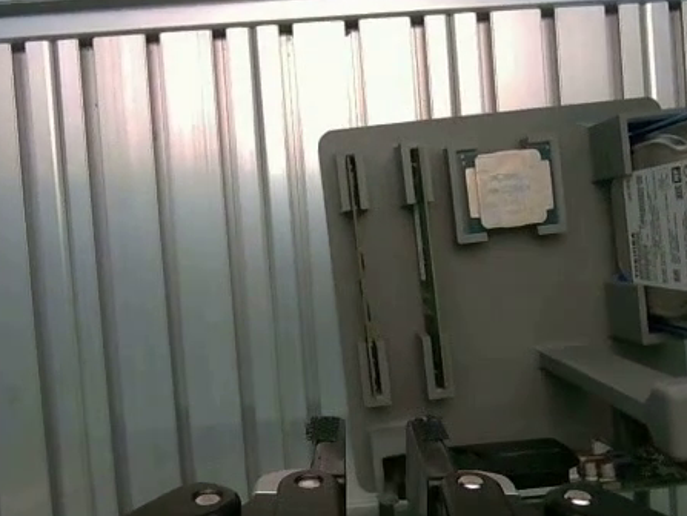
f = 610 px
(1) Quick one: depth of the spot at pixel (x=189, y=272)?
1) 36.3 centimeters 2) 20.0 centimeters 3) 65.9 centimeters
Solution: 1
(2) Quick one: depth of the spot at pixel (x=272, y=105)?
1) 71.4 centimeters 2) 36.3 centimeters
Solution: 2
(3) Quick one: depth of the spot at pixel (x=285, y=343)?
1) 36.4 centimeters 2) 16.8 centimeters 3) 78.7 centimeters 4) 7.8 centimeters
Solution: 1
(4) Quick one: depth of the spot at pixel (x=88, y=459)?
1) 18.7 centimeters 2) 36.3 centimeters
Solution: 2
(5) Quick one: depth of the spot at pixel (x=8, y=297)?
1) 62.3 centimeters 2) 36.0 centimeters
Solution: 2
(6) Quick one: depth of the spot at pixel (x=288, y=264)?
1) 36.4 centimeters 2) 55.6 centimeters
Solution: 1
